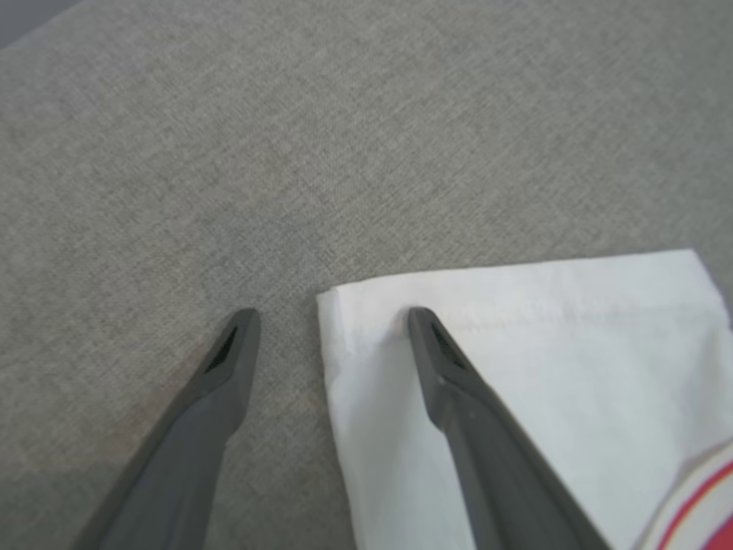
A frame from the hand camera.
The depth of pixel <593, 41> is 0.135 m.
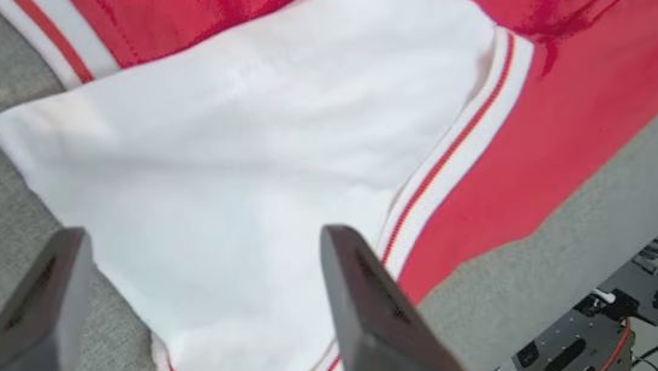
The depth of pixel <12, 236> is 0.153 m.
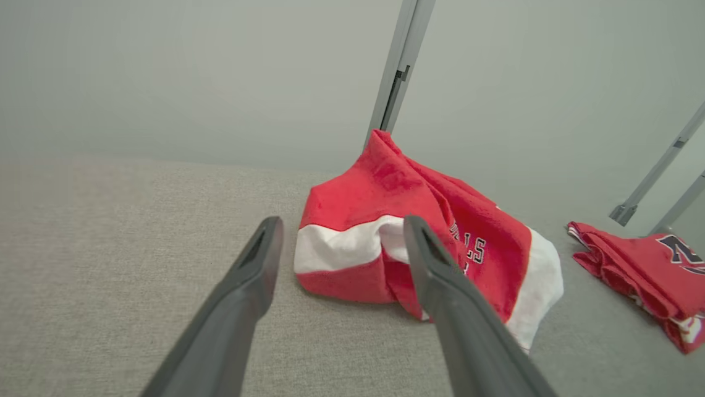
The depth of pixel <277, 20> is 0.548 m.
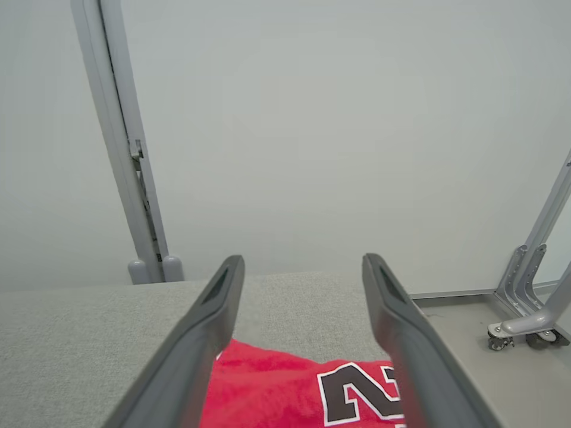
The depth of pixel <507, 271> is 0.830 m.
